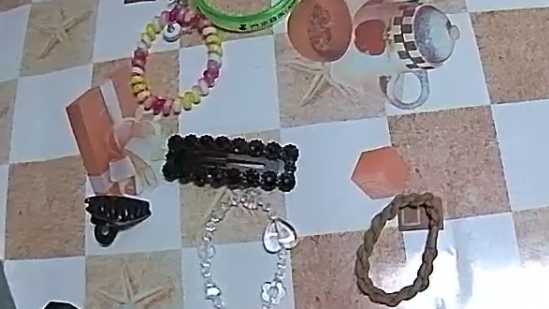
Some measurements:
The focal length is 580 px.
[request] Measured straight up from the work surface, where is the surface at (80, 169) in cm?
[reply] Roughly 0.0 cm.
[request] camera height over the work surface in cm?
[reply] Roughly 32.0 cm.
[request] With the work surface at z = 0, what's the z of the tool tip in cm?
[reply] Roughly 18.6 cm.
